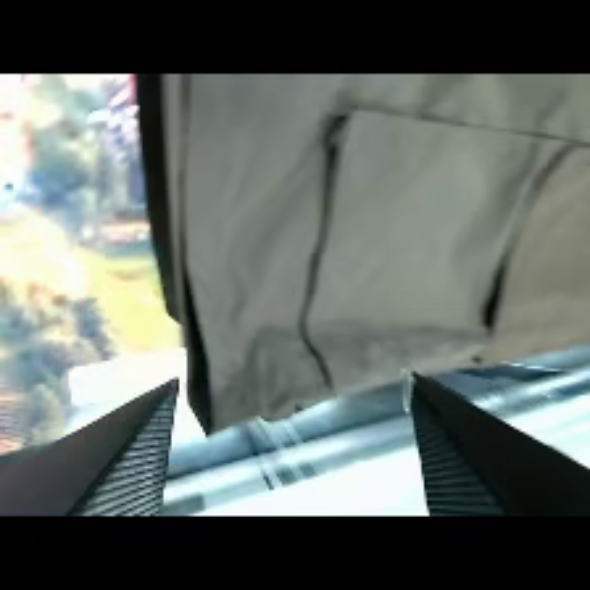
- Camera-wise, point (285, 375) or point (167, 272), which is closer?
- point (167, 272)
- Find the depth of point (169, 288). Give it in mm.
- 229 millimetres
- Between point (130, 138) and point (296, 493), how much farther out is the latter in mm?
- 109 millimetres
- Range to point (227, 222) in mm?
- 225 millimetres
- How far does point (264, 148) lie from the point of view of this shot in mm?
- 218 millimetres
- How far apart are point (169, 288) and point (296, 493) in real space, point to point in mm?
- 137 millimetres
